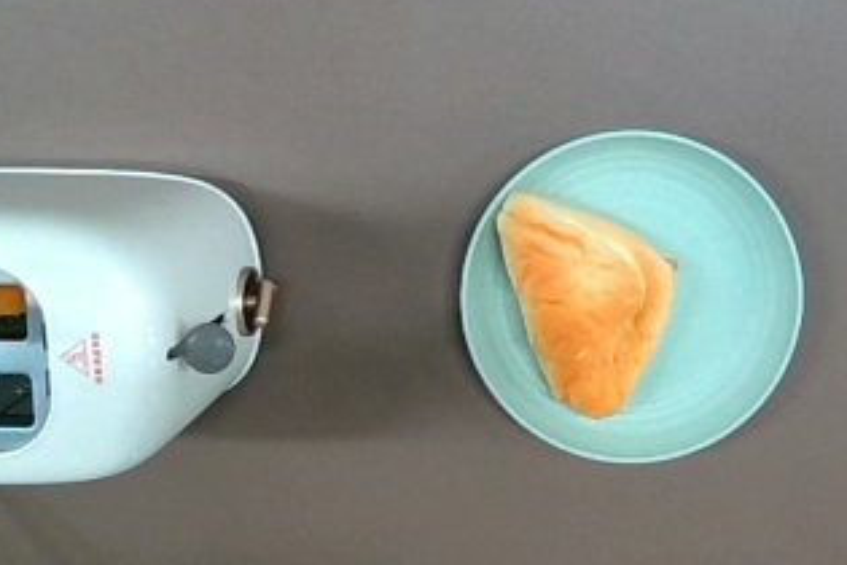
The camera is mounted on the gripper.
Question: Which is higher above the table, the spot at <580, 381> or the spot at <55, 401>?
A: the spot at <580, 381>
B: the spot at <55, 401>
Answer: B

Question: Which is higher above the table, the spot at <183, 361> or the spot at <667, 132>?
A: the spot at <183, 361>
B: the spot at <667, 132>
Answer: A

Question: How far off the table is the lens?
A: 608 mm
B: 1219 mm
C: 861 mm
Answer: A

